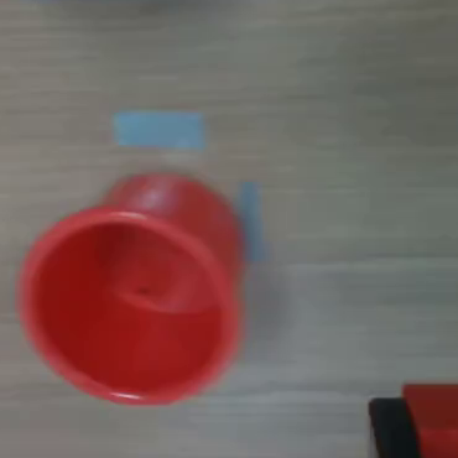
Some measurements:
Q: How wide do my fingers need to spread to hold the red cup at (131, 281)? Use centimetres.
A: around 9.1 cm
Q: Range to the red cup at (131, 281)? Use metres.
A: around 0.390 m
